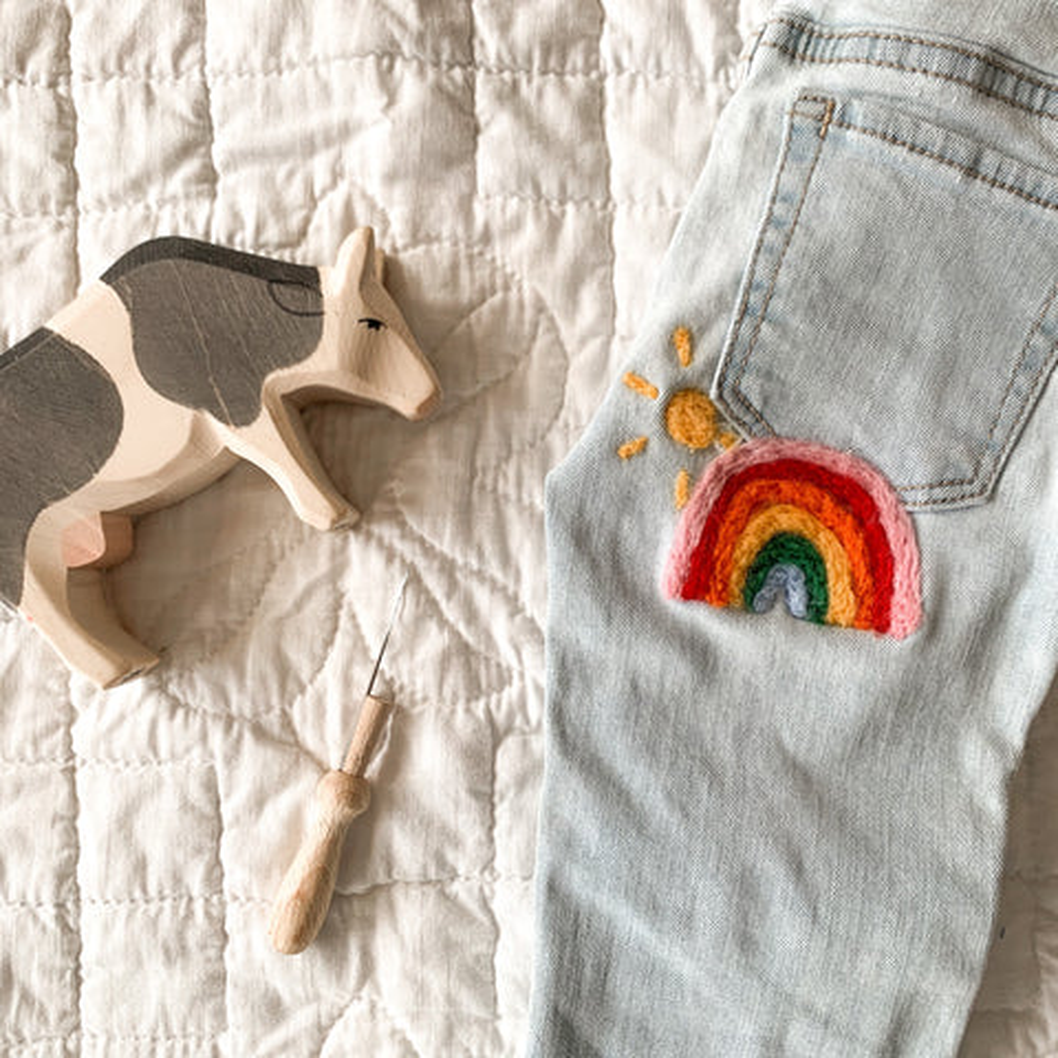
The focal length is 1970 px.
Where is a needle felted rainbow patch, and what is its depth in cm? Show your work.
Position in the image: (799, 538)
Endpoints: (684, 512), (918, 567)
Size in pixels = √((918 − 684)² + (567 − 512)²) = 240 px
Physical size ≈ 7.3 cm
Depth = focal length × physical size ÷ size in pixels = 1970 × 7.3 ÷ 240 = 59.9 cm
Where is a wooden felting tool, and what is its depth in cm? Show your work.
Position in the image: (331, 823)
Endpoints: (283, 951), (406, 576)
Size in pixels = √((406 − 283)² + (951 − 576)²) = 395 px
Physical size ≈ 12.5 cm
Depth = focal length × physical size ÷ size in pixels = 1970 × 12.5 ÷ 395 = 62.3 cm
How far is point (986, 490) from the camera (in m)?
0.59
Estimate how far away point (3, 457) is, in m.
0.62
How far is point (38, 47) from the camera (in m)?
0.67
